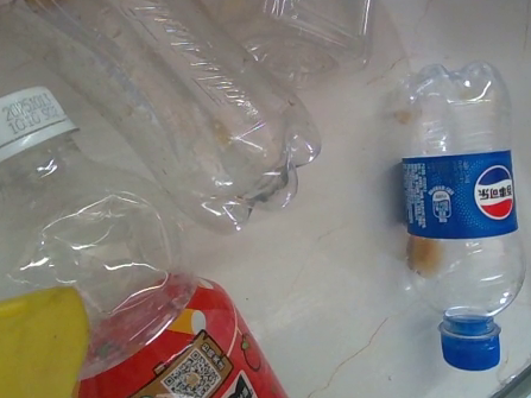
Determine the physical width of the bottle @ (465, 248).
5.3 centimeters.
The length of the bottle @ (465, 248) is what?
15.4 centimeters.
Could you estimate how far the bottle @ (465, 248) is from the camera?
23.0 centimeters.
